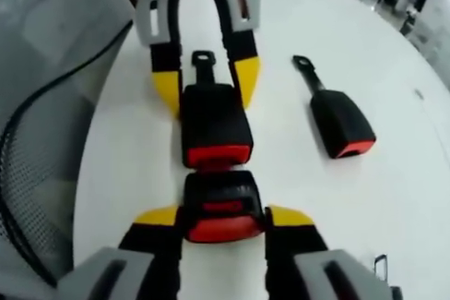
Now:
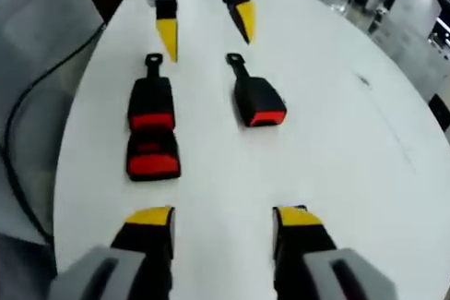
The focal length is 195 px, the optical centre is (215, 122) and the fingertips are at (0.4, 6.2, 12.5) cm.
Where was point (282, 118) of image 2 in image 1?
[369, 147]
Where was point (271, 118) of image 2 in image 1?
[359, 148]
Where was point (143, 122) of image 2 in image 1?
[205, 156]
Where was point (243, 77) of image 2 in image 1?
[319, 89]
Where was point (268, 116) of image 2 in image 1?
[357, 147]
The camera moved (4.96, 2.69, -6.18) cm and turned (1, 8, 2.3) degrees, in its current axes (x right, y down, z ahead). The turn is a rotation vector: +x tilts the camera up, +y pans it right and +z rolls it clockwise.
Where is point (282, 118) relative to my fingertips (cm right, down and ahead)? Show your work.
Same point in image 1: (369, 147)
Lens distortion: too large to triangulate
Depth by eye ≈ 23.8 cm
Right of the camera ≈ 8.5 cm
Down from the camera ≈ -0.5 cm
From the fingertips = (right, down, depth) - fingertips = (8.5, -0.5, 23.8) - (0.4, 6.2, 12.5) = (8.1, -6.7, 11.3) cm
Between the fingers? no
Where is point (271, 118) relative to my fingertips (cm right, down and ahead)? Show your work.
Same point in image 1: (359, 148)
Lens distortion: too large to triangulate
Depth by eye ≈ 23.2 cm
Right of the camera = (x - centre x) × depth / focal length = (271 - 215) × 23.2 / 195 = 6.7 cm
Down from the camera = (y - centre y) × depth / focal length = (118 - 122) × 23.2 / 195 = -0.5 cm
From the fingertips = (right, down, depth) - fingertips = (6.7, -0.5, 23.2) - (0.4, 6.2, 12.5) = (6.3, -6.7, 10.7) cm
Between the fingers? no
